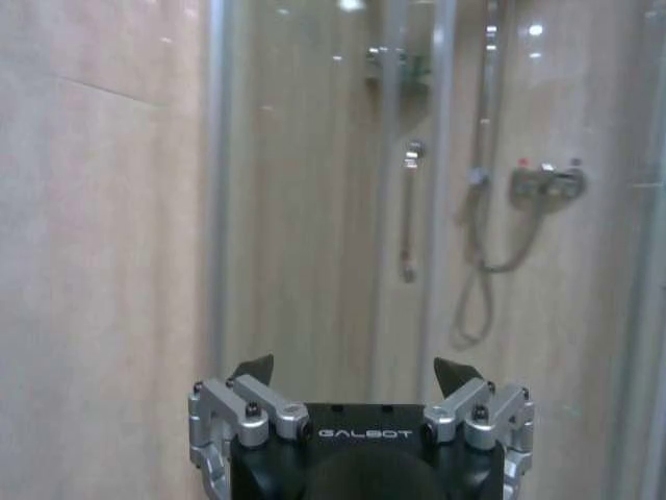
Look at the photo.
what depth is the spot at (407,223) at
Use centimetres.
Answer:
136.2 centimetres
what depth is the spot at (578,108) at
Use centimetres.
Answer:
107.4 centimetres
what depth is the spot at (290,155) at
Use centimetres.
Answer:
81.8 centimetres
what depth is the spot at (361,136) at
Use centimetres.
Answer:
113.7 centimetres
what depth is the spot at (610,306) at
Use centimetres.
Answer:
105.1 centimetres
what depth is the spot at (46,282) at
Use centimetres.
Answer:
46.8 centimetres
